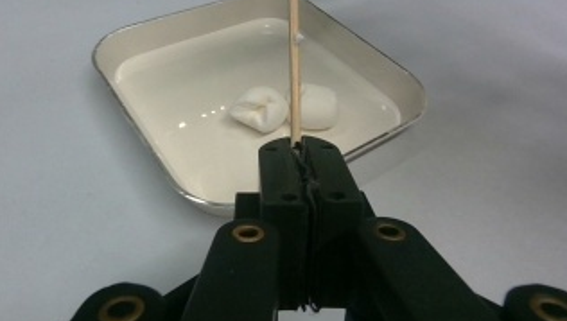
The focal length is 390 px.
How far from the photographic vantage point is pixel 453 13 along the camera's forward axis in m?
0.321

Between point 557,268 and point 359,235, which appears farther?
point 557,268

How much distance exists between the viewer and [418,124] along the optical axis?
9.09 inches

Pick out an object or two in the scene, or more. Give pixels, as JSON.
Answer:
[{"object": "thin wooden skewer", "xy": [293, 31]}]

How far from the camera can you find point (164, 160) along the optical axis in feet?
0.574

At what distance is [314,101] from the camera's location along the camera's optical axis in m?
0.207

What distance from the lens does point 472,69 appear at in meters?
0.273

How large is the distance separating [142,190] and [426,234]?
0.134 meters

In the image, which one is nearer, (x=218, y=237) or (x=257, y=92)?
(x=218, y=237)

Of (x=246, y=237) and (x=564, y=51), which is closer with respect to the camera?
(x=246, y=237)

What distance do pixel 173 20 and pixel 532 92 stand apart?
0.781ft

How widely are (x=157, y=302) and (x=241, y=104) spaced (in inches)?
6.18

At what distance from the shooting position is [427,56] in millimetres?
277

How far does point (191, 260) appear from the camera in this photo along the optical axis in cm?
16.2

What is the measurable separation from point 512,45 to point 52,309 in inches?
13.10

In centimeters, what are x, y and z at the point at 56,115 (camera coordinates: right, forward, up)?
(-12.6, 20.7, 2.5)

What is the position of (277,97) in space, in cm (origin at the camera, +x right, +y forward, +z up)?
(-0.4, 20.7, 3.3)

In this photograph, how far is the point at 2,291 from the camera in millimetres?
144
